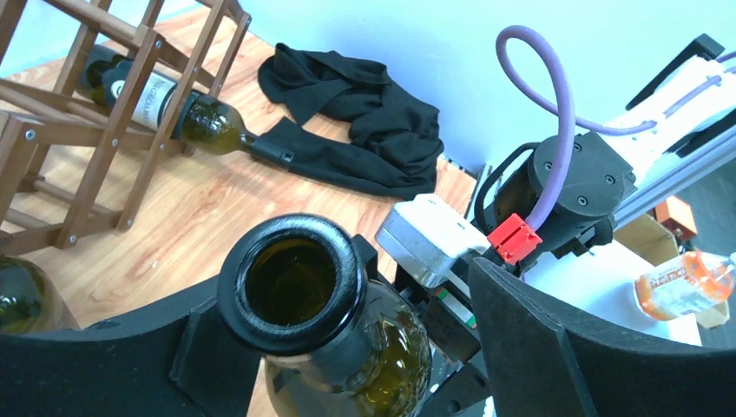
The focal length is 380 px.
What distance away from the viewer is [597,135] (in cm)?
23.8

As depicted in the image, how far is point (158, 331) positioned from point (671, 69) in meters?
0.51

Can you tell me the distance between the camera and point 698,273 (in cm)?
69.7

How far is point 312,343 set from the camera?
8.0 centimetres

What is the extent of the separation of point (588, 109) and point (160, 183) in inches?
29.77

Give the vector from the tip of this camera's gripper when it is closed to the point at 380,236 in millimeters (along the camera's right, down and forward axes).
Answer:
(4, -6, 42)

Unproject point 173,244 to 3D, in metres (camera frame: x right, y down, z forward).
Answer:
(-0.265, 0.042, 0.489)

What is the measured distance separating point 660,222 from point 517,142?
1669 mm

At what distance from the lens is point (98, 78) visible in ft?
1.55

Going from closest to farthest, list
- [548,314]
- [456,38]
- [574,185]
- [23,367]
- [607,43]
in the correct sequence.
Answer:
[23,367] → [548,314] → [574,185] → [607,43] → [456,38]

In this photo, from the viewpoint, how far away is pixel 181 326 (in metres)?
0.08

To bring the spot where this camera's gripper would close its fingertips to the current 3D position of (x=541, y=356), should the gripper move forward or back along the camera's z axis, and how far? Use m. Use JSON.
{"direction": "back", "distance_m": 0.070}

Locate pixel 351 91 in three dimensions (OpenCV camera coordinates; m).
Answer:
(-0.046, -0.235, 0.731)

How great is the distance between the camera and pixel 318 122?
28.75 inches

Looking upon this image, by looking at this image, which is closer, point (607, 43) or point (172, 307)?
point (172, 307)

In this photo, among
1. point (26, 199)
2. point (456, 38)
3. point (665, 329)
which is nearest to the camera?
point (26, 199)

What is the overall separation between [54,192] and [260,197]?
25.1 centimetres

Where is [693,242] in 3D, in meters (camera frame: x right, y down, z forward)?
(1.768, 0.169, 2.054)

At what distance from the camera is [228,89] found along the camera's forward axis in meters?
0.69

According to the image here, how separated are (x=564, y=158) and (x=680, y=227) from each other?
2.31 m

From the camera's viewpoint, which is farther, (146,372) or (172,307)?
(172,307)

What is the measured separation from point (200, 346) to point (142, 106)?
499 mm

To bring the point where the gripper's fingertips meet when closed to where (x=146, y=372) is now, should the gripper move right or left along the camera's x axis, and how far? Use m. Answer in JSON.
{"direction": "left", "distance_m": 0.038}

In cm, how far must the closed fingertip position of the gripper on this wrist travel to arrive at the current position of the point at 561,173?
12.0

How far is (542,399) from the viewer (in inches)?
3.11

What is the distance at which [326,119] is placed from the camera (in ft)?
2.44

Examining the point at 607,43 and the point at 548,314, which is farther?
the point at 607,43
